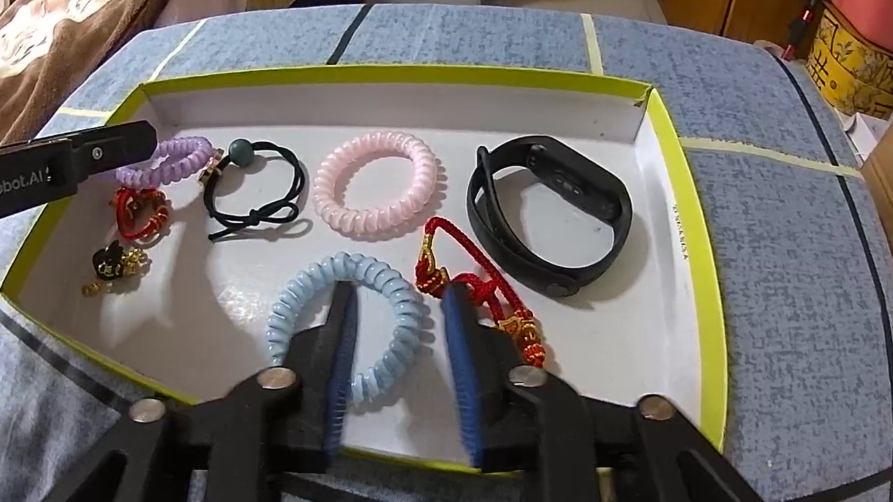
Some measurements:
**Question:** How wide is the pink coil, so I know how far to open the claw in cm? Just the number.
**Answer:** 5.3

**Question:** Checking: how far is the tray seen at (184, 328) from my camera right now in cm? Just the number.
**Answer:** 14.9

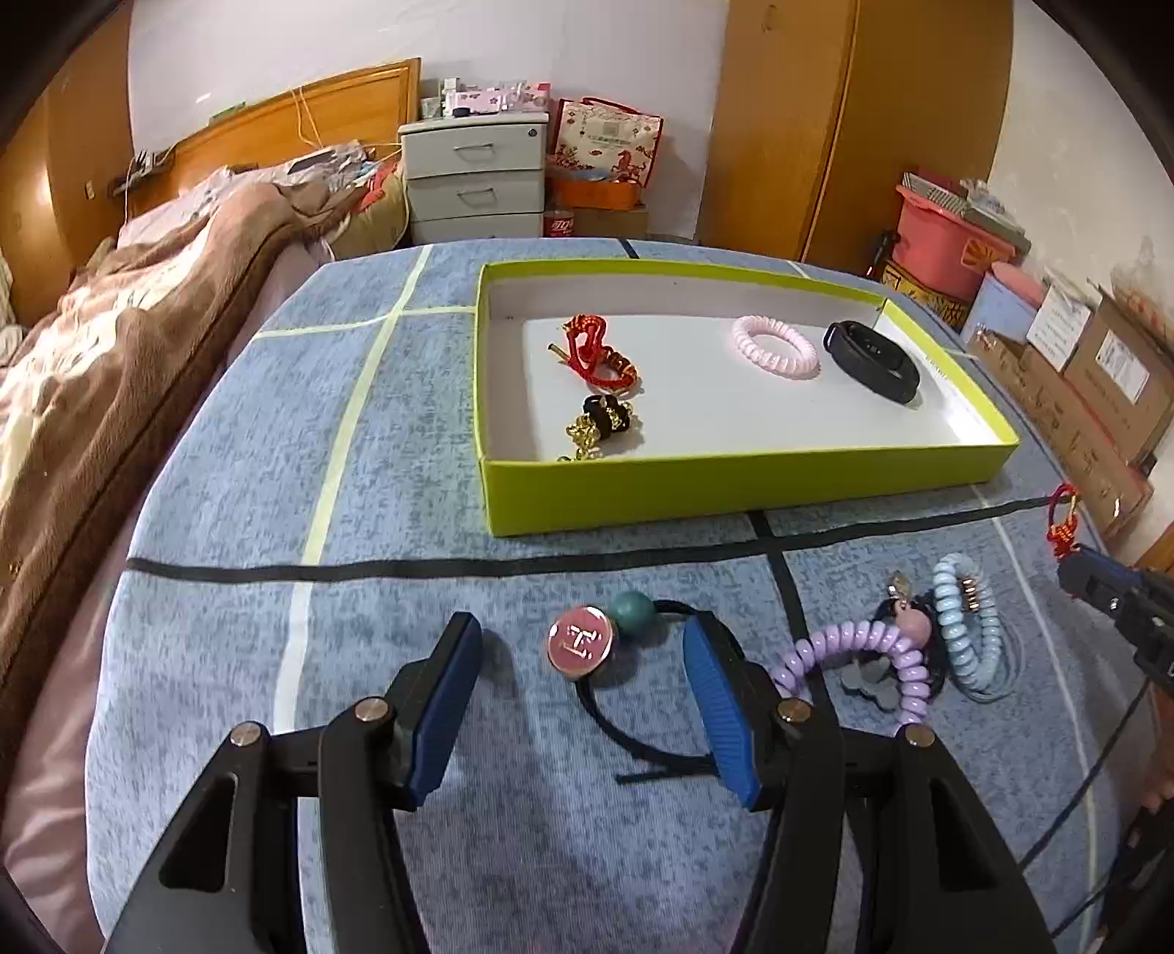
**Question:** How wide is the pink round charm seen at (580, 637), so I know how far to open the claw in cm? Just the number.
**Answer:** 1.9

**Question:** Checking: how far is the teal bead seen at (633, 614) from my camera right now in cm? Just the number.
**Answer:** 11.9

